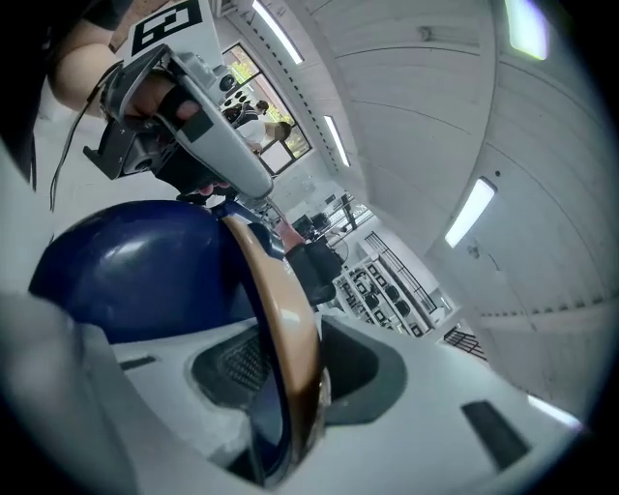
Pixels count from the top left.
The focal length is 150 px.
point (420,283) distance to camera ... 6.06 m
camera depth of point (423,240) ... 2.56 m
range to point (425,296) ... 5.84 m
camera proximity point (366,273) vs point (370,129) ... point (370,129)
